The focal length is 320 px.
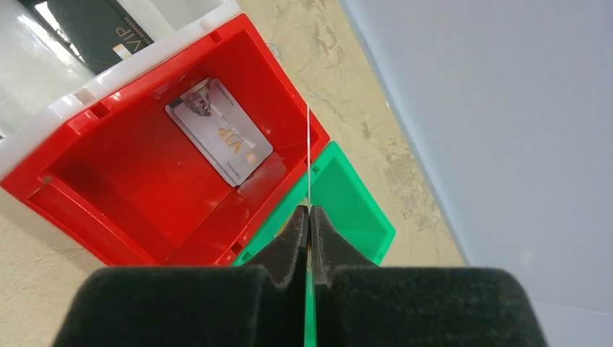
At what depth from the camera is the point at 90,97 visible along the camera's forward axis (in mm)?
165

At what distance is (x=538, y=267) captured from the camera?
499mm

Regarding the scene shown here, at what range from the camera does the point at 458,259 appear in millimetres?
550

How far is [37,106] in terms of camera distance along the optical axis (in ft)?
0.68

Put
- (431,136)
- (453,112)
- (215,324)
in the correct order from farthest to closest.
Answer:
(431,136), (453,112), (215,324)

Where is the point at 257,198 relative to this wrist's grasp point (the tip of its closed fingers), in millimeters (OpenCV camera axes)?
(-40, 0, 91)

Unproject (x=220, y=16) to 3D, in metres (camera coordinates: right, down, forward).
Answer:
(-0.064, -0.113, 0.217)

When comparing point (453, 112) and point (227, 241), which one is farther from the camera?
point (453, 112)

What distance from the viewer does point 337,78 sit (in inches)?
15.55

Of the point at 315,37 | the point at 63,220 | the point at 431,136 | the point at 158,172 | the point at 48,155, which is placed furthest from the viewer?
the point at 431,136

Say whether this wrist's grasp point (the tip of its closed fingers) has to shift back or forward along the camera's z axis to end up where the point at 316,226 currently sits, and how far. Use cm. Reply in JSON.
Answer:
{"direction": "back", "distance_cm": 3.8}

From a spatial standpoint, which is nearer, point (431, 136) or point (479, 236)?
point (431, 136)

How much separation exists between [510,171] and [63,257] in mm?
502

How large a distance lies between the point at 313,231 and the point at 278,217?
12.5 cm

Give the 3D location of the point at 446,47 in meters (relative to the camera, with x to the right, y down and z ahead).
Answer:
(0.168, -0.165, 0.391)

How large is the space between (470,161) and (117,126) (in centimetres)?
44.8

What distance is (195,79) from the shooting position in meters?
0.26

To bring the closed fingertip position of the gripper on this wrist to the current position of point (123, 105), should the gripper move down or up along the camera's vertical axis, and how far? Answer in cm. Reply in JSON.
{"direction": "up", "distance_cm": 5.6}

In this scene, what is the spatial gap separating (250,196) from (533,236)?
0.45 meters

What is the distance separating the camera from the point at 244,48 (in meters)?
0.24

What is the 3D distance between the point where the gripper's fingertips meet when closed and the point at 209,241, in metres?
0.11

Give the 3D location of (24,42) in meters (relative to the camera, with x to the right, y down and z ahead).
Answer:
(-0.192, -0.091, 0.207)

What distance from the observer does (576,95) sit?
13.02 inches

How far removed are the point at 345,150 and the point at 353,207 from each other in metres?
0.11

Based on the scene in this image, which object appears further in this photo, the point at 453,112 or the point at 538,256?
the point at 538,256

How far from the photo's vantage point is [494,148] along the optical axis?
43.0 centimetres

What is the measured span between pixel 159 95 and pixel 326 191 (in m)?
0.16
